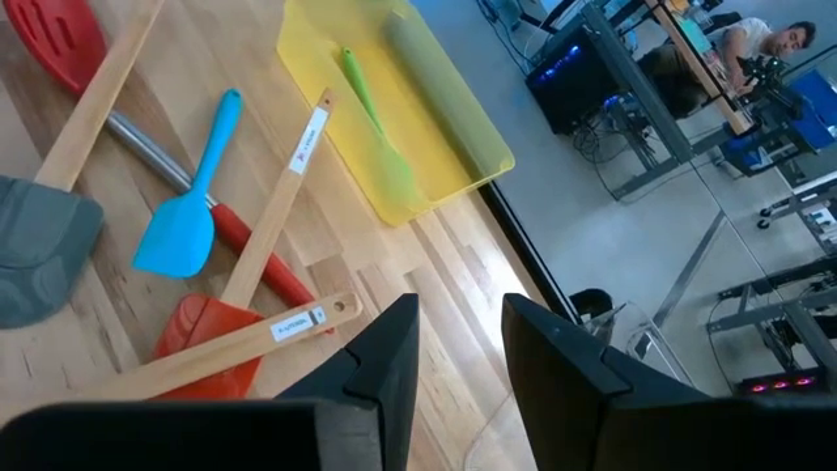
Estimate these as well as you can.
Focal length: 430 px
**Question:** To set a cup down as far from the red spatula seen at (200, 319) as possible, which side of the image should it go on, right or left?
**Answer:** right

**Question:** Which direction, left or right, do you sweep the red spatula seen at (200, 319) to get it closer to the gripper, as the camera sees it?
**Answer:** right

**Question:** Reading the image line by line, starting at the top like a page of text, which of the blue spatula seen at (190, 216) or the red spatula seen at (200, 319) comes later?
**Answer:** the red spatula

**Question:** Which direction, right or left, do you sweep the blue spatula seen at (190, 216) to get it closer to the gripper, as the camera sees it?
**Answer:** right

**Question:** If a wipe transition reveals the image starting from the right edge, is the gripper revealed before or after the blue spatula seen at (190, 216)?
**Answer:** before

